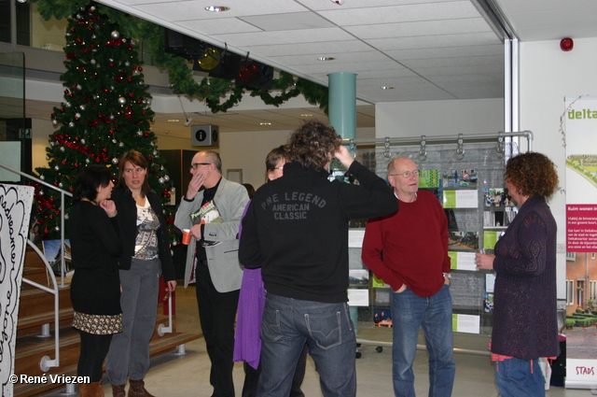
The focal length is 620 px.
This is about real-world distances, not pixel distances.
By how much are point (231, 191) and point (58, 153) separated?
2.69m

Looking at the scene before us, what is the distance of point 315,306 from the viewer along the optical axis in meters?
2.55

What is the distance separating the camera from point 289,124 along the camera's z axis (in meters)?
13.1

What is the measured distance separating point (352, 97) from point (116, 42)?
7.99ft

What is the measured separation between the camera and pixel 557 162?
4969 mm

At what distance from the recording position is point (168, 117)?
11.6m

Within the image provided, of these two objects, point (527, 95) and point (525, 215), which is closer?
point (525, 215)

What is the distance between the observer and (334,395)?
257 centimetres

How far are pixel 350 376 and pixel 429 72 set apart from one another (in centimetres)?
454

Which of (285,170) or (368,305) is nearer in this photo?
(285,170)

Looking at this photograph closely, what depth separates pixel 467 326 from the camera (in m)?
4.98

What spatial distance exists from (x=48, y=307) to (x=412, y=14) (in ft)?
12.2

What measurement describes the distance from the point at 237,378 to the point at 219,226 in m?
1.73

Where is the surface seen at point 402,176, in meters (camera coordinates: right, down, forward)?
(0.62, -0.13, 3.65)

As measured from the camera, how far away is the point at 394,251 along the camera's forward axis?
11.9ft

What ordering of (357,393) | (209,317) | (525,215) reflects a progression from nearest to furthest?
(525,215) → (209,317) → (357,393)

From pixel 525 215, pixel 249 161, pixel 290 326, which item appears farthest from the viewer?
pixel 249 161

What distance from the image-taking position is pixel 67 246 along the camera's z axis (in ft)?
18.8

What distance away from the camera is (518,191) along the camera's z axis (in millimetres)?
3238

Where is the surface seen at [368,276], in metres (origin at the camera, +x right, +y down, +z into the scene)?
(0.62, 0.68, 5.38)

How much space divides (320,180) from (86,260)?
1.77 meters

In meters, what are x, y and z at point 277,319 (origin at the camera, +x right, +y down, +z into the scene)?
(-0.09, 0.51, 2.62)
